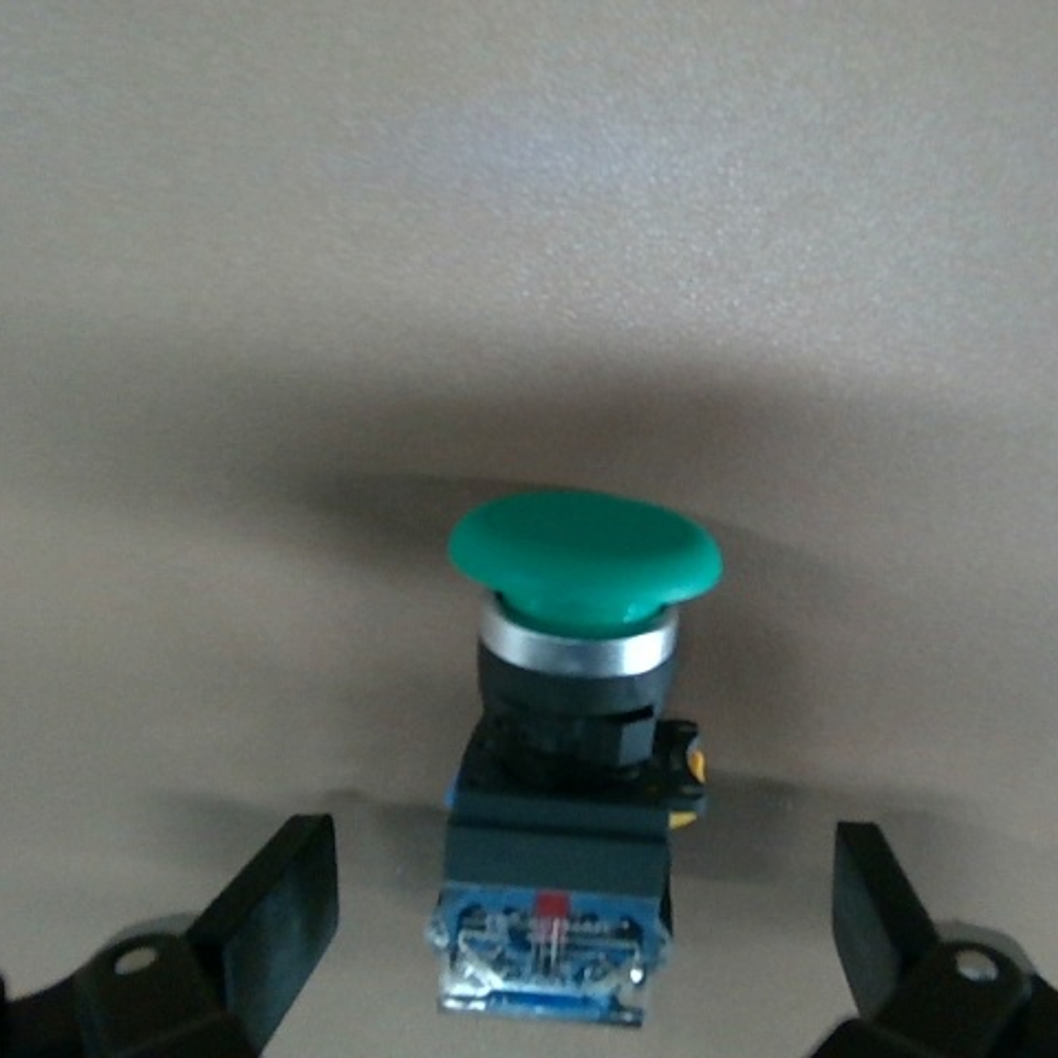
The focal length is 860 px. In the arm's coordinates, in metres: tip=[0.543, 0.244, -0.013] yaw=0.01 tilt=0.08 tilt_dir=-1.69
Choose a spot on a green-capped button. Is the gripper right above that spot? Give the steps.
Green-capped button: pixel (585, 664)
Spot straight below the gripper: (593, 842)
Gap right in the image ≈ 0.002 m
Gap up in the image ≈ 0.050 m
Image right, in the arm's axes = (cos(yaw), sin(yaw)) = (cos(0.01), sin(0.01)) = (1.000, 0.010)
Image up, in the arm's axes = (-sin(yaw), cos(yaw)) = (-0.010, 1.000)
Move = gap right * image right + gap up * image up = 0.002 * (1.000, 0.010) + 0.050 * (-0.010, 1.000) = (0.002, 0.050) m
New position = tip + move = (0.543, 0.244) + (0.002, 0.050) = (0.545, 0.294) m
Distance to move = sqrt(0.002^2 + 0.050^2) = 0.050 m
Lined up (within 0.02 m)? 0.050 >= 0.02, so no
